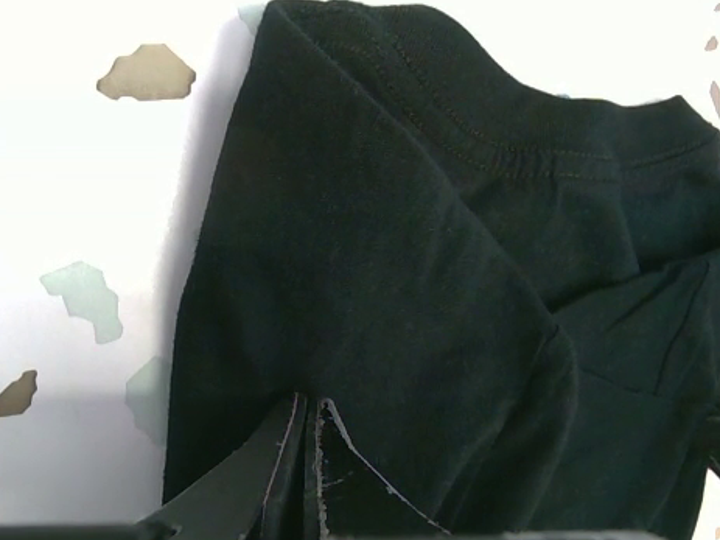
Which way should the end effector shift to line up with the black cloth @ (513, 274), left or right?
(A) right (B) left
A
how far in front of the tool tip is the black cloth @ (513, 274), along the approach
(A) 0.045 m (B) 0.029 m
A
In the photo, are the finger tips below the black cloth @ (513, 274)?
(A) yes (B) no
A
